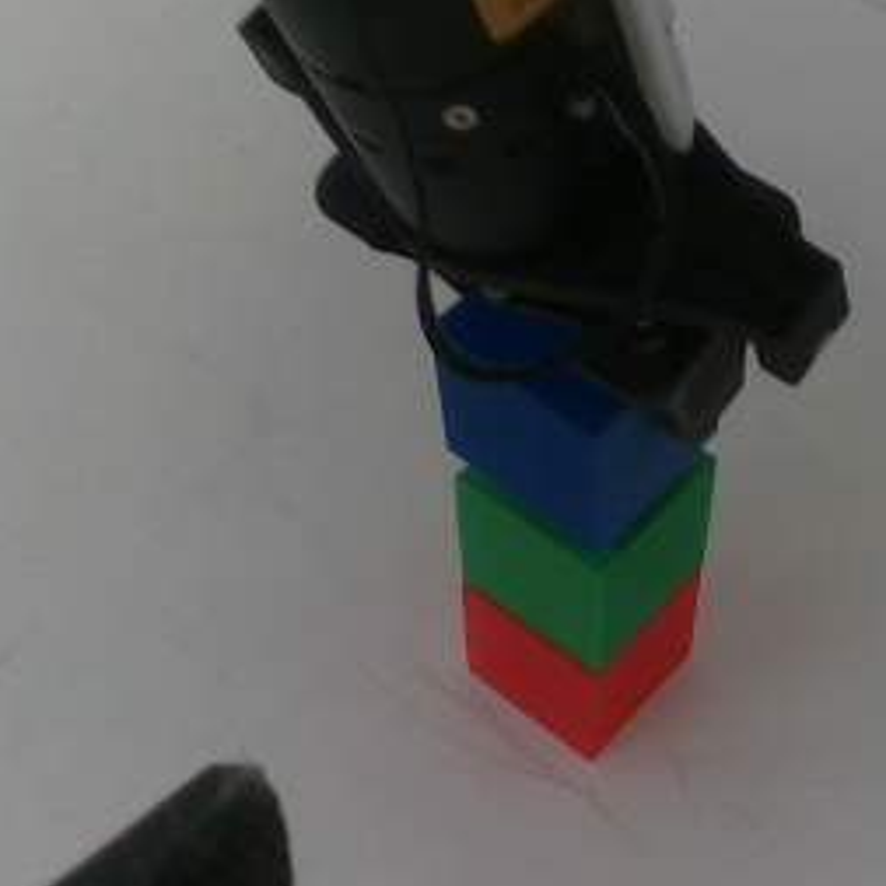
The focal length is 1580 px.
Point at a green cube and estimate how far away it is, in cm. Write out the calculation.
Pixel: (579, 593)
Edge pixels: (463, 575), (700, 558)
Size in the image = sqrt((700 - 463)^2 + (575 - 558)^2) = 238 px
True size ≈ 6.6 cm
Distance = focal length * true size / size in the image = 1580 * 6.6 / 238 = 43.8 cm
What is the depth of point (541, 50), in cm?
24.3
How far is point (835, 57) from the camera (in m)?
0.692
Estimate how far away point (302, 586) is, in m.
0.499
